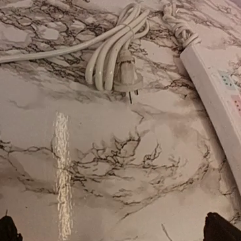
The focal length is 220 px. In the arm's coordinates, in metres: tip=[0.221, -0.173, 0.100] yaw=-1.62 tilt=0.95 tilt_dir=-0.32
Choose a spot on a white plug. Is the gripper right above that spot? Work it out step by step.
White plug: pixel (128, 81)
Spot straight below the gripper: (71, 224)
Offset right in the picture: about 0.045 m
Offset up in the picture: about 0.136 m
Picture right, in the arm's axes = (cos(yaw), sin(yaw)) = (cos(-1.62), sin(-1.62)) = (-0.049, -0.999)
Picture up, in the arm's axes = (-sin(yaw), cos(yaw)) = (0.999, -0.049)
Move = offset right * picture right + offset up * picture up = 0.045 * (-0.049, -0.999) + 0.136 * (0.999, -0.049) = (0.134, -0.052) m
New position = tip + move = (0.221, -0.173) + (0.134, -0.052) = (0.355, -0.225) m
Distance to move = sqrt(0.134^2 + (-0.052)^2) = 0.144 m
Lined up (within 0.02 m)? 0.144 >= 0.02, so no
